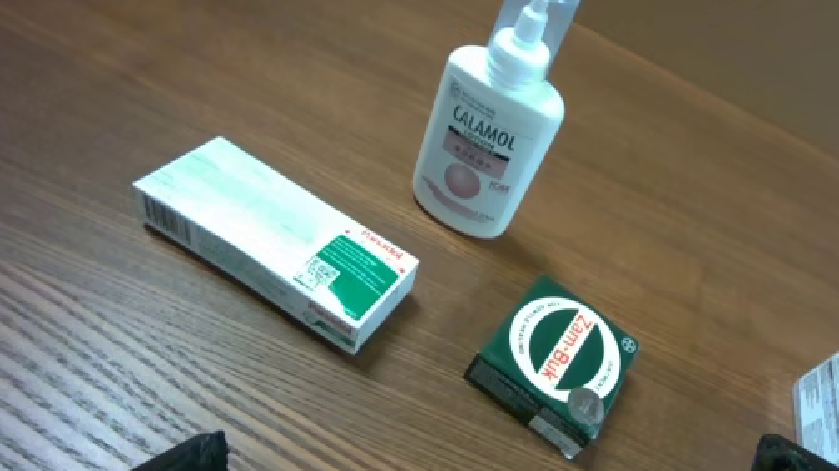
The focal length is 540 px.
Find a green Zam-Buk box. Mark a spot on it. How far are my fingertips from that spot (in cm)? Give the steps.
Where the fingertips would meet: pixel (489, 461), depth ≈ 9.5 cm
Green Zam-Buk box: pixel (550, 366), depth ≈ 24.5 cm
Forward = object depth - fingertip depth = 24.5 - 9.5 = 15.0 cm
Right of the fingertips ≈ 2.6 cm
Down from the fingertips ≈ 1.0 cm
Distance = √(forward² + right² + down²) = √(15.0² + 2.6² + 1.0²) = 15.3 cm
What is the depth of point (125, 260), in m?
0.237
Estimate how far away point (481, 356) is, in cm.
24.0
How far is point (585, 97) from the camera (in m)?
0.472
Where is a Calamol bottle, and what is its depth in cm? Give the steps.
Position in the image: (498, 105)
Edge pixels: (442, 82), (561, 119)
Size in the image = √((561 - 442)² + (119 - 82)²) = 125 px
True size ≈ 6.1 cm
Distance from the camera = focal length · true size / size in the image = 540 · 6.1 / 125 = 26.4 cm
